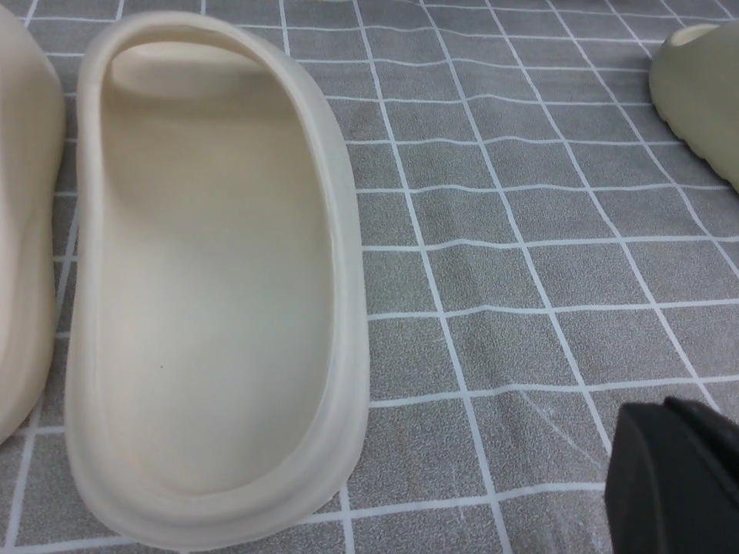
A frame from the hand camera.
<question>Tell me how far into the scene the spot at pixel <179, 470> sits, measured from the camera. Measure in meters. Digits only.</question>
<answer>0.213</answer>
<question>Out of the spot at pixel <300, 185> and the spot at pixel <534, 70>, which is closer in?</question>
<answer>spot at pixel <300, 185></answer>
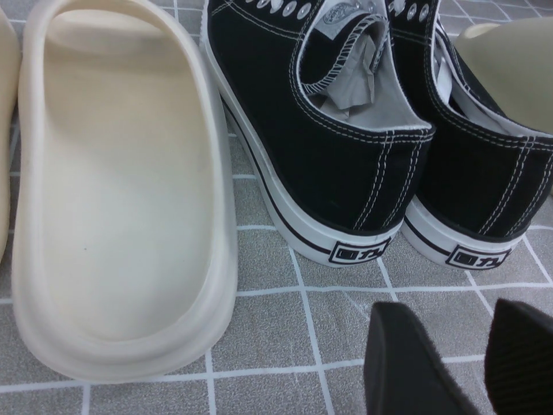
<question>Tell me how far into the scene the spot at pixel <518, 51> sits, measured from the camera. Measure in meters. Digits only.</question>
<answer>0.382</answer>
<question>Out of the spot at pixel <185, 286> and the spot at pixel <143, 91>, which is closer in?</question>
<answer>spot at pixel <185, 286></answer>
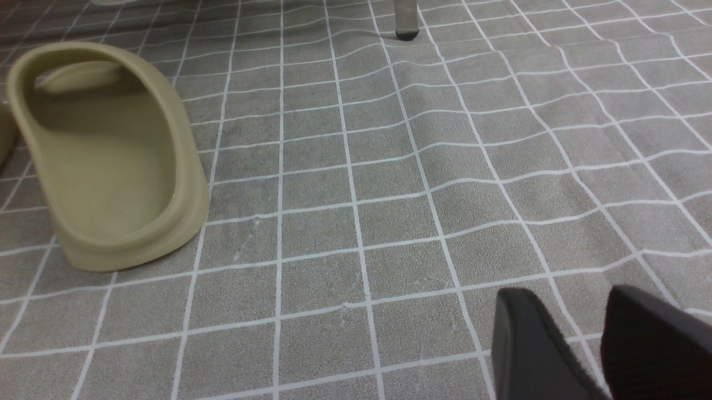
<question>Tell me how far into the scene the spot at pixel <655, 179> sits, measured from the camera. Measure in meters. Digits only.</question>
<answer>0.336</answer>
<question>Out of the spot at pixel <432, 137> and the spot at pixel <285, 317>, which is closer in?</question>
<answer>spot at pixel <285, 317></answer>
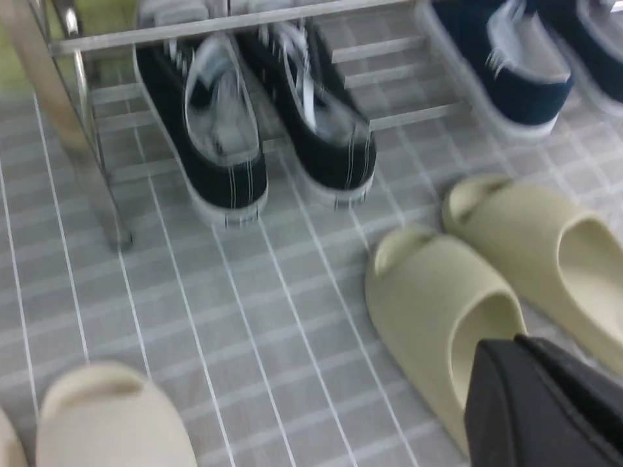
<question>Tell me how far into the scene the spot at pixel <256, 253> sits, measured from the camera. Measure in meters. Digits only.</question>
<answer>0.613</answer>
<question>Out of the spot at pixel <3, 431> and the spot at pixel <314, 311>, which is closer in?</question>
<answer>spot at pixel <3, 431></answer>
